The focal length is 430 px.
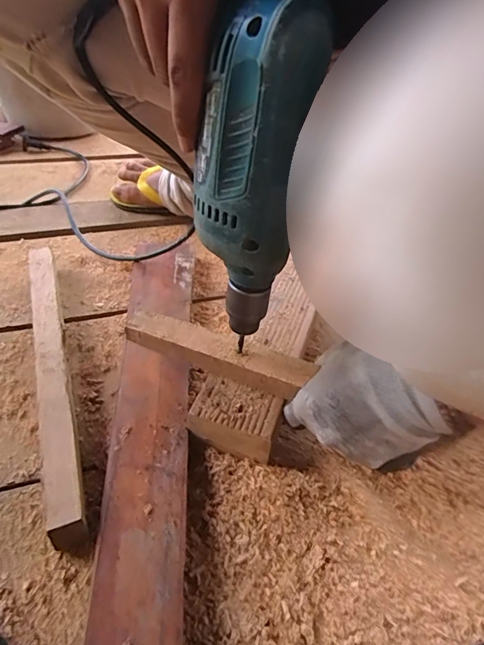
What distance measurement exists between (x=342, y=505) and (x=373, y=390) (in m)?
0.105

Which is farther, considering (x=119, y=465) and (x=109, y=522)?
(x=119, y=465)

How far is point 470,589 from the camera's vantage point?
30.1cm

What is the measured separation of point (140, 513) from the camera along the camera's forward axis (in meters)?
0.301

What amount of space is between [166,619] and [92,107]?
1.329ft

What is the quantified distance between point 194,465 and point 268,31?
29.5 cm

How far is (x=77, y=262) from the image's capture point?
577 mm

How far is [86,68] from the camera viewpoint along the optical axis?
0.359m

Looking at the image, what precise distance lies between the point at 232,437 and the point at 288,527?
76 mm

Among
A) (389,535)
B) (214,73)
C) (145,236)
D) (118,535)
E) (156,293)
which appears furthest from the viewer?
(145,236)

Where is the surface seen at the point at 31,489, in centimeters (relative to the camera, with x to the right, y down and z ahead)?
(-16.1, 12.8, 33.3)

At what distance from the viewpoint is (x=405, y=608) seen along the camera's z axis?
289 mm

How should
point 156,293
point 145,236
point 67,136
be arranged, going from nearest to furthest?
point 156,293 → point 145,236 → point 67,136

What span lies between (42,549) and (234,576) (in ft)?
0.441

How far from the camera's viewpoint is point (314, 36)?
0.215m

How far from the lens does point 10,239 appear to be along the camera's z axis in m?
0.604

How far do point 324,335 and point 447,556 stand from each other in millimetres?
236

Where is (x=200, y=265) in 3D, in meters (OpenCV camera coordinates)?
(-0.056, -0.077, 0.587)

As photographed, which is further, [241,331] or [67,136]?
[67,136]

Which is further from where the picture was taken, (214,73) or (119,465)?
(119,465)

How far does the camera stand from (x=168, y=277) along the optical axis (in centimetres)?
52.2

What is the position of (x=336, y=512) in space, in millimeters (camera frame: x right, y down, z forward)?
(72, 146, 333)

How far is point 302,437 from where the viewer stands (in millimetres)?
385
